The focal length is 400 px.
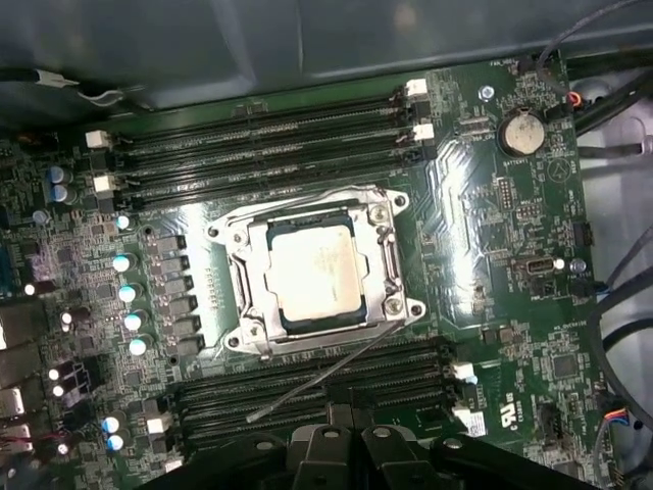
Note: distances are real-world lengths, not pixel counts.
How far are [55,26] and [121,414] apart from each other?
17.4 centimetres

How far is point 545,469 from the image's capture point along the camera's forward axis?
94mm

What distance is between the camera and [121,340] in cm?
20.4

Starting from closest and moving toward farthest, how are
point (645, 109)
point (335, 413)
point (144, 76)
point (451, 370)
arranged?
point (335, 413) → point (144, 76) → point (451, 370) → point (645, 109)

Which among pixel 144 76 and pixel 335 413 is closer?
pixel 335 413

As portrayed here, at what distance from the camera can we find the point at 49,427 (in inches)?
7.97

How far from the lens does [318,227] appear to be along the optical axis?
19.8cm

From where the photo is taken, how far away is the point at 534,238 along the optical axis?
210mm

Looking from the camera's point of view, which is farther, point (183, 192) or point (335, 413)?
point (183, 192)

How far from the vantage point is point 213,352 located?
0.677 ft

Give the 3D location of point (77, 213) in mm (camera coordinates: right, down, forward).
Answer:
(-124, -18, 199)

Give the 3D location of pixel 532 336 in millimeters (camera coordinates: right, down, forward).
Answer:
(109, 46, 213)

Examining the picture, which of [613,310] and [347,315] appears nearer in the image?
[347,315]

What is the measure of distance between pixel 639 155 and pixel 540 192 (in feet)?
0.23

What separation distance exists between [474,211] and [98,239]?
0.19m

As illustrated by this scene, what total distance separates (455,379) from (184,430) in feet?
0.46

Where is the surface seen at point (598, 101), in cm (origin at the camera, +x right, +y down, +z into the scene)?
(14.8, -8.1, 21.7)

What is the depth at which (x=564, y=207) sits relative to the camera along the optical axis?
0.689ft

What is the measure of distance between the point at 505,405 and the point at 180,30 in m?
0.23

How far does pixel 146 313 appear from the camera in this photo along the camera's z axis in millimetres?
204

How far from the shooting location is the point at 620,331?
219mm

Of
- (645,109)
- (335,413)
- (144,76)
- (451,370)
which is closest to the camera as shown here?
(335,413)

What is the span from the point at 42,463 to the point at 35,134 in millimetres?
161
